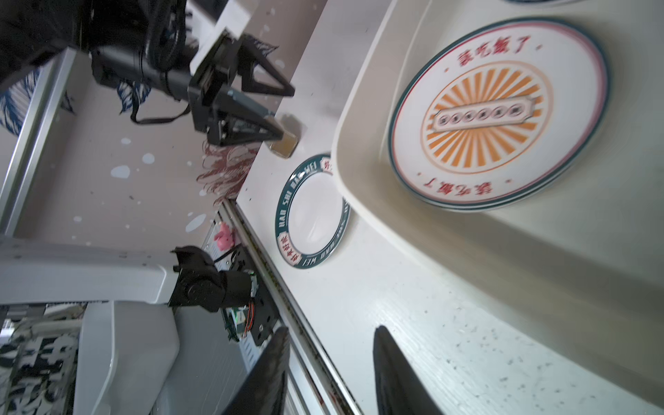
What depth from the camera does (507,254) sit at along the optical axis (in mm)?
205

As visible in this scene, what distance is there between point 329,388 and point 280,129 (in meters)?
0.32

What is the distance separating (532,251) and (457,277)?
0.10 m

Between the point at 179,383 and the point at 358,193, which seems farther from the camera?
the point at 179,383

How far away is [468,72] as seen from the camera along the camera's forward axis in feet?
0.84

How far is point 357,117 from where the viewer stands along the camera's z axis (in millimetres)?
275

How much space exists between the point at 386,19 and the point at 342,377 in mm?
399

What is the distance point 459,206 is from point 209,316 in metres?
0.58

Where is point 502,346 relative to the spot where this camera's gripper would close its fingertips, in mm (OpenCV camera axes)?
(145, 61, 102)

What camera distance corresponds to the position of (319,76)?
50.1cm

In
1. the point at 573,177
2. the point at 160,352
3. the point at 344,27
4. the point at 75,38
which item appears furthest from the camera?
the point at 160,352

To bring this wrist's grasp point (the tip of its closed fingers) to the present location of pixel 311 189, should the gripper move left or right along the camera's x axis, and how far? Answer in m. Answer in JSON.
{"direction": "left", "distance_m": 0.033}

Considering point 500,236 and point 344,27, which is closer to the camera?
point 500,236

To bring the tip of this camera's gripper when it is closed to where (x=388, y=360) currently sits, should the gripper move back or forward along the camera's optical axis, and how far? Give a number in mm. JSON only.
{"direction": "back", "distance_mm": 20}

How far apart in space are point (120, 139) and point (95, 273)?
14.07 inches

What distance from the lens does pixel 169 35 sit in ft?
0.78

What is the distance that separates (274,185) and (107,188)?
386 mm

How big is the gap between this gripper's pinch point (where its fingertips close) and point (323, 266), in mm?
265

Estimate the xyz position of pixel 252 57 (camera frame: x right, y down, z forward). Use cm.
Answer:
(-9.9, -17.6, 29.9)

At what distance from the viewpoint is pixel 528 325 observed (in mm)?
124

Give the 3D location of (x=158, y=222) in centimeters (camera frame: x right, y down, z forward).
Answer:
(-45.5, 4.4, 61.9)

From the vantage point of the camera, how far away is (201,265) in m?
0.37

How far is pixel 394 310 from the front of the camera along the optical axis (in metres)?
0.27

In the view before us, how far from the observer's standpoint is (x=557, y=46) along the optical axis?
0.20 metres

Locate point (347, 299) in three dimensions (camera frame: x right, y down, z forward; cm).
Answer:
(2.3, 11.9, 31.4)

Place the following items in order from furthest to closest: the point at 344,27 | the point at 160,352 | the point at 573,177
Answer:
the point at 160,352 → the point at 344,27 → the point at 573,177

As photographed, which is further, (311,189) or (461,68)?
(311,189)
